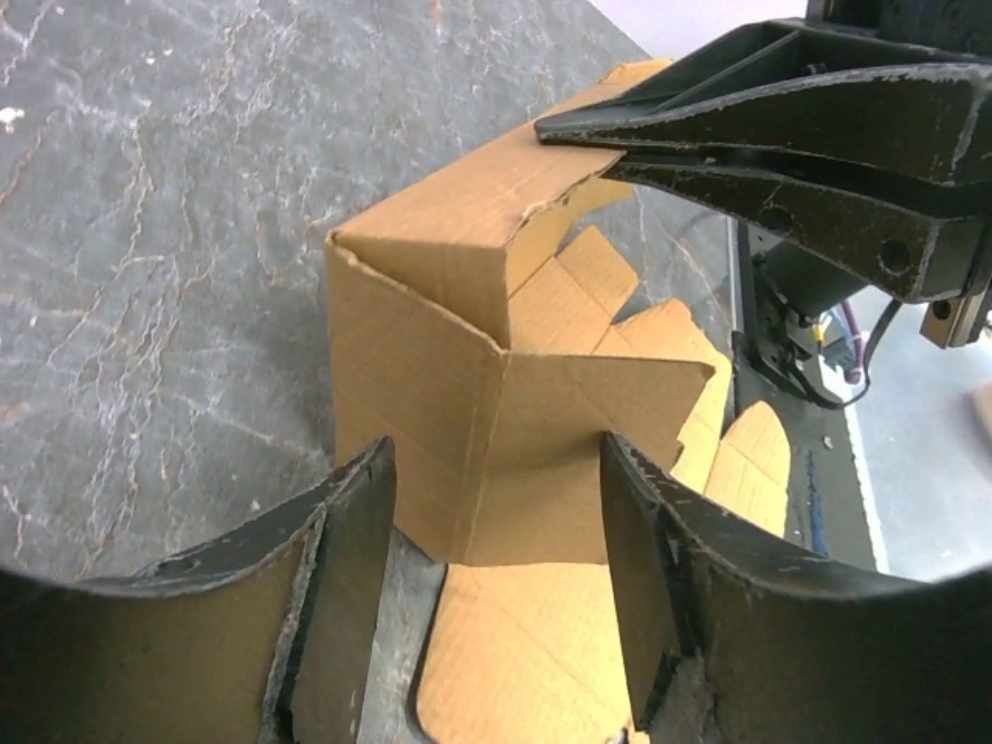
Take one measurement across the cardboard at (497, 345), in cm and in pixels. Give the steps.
Actual size: about 12.3 cm
Endpoints: (418, 184), (603, 561)
Apparent size = sqrt((603 - 418)^2 + (561 - 184)^2) = 420 px
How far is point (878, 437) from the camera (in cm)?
45.5
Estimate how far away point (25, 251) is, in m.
0.183
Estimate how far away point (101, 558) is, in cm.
15.7
